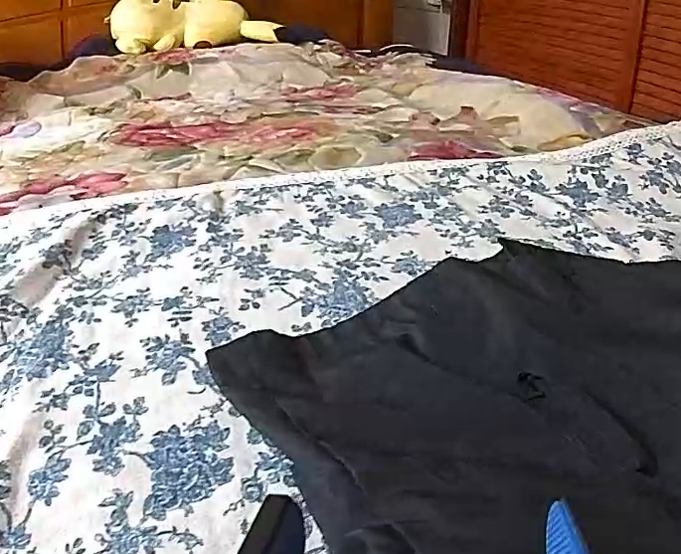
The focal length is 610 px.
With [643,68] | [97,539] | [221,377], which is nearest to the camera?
[97,539]

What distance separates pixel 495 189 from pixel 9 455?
0.571 metres

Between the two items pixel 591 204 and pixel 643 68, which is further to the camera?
pixel 643 68

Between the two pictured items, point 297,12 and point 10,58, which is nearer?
point 10,58

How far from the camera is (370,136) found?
89.3cm

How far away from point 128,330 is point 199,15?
4.533 feet

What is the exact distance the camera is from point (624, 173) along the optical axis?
68.7 cm

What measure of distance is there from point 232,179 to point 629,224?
1.476ft

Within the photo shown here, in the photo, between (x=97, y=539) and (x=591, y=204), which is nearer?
(x=97, y=539)

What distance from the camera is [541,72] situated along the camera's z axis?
1408 millimetres

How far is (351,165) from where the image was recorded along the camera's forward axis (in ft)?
2.533

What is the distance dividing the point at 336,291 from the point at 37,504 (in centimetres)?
27.4

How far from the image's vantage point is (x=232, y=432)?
32.1cm

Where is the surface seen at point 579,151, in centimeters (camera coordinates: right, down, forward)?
(31.9, -17.8, 78.0)

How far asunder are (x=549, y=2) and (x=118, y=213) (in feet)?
3.897

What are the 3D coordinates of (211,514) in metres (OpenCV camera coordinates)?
(-0.063, 0.108, 0.266)

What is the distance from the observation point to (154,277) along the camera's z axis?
0.496 metres

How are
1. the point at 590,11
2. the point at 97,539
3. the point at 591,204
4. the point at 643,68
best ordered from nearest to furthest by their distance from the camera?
1. the point at 97,539
2. the point at 591,204
3. the point at 643,68
4. the point at 590,11

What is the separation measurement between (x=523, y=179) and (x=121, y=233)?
0.455 meters

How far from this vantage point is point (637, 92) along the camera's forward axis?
111.7 centimetres

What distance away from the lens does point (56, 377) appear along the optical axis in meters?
0.364

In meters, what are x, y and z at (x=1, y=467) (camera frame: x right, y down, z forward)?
(-0.188, 0.095, 0.283)

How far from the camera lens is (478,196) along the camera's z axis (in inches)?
26.05
